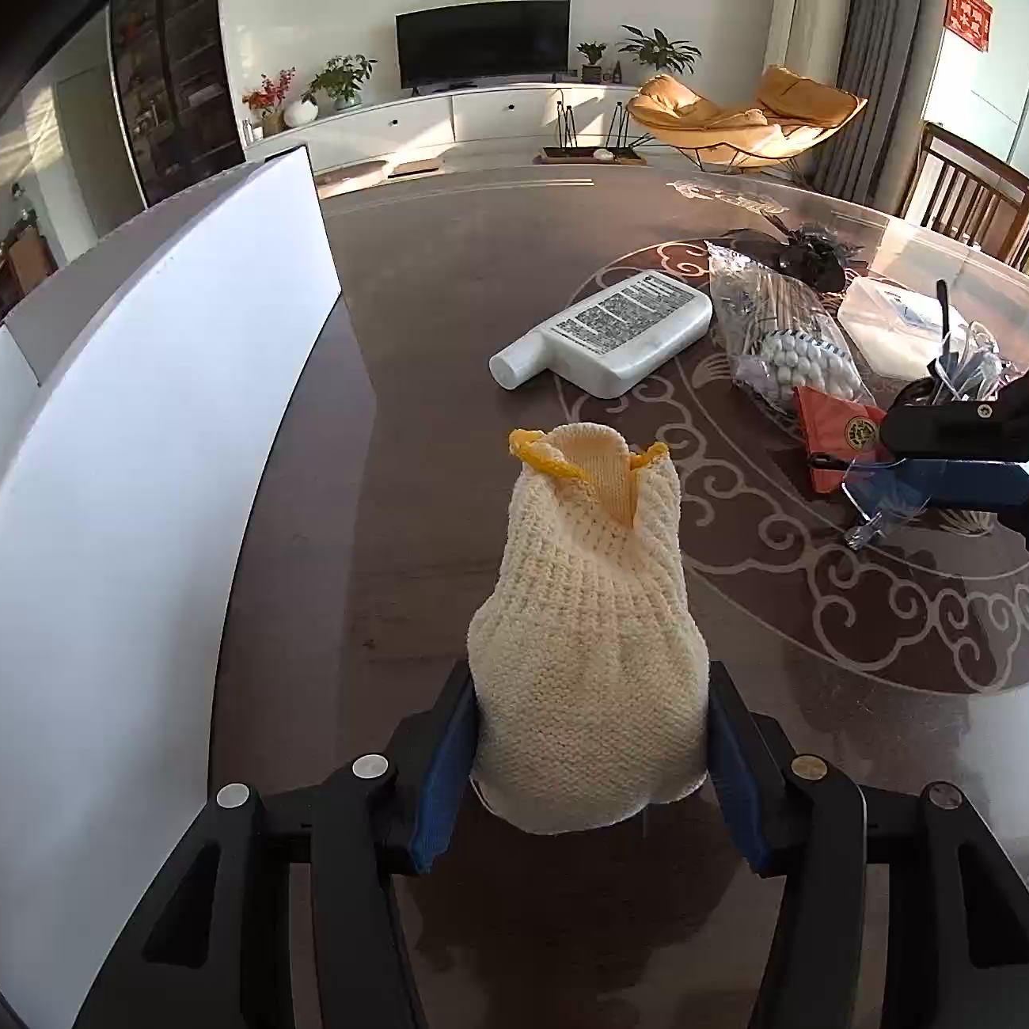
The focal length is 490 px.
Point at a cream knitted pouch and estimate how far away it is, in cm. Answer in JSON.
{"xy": [590, 634], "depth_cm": 9.9}
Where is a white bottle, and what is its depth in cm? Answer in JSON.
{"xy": [613, 333], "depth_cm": 19.2}
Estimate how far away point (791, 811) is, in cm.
6.7
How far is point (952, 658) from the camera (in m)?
0.14
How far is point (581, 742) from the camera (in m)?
0.09
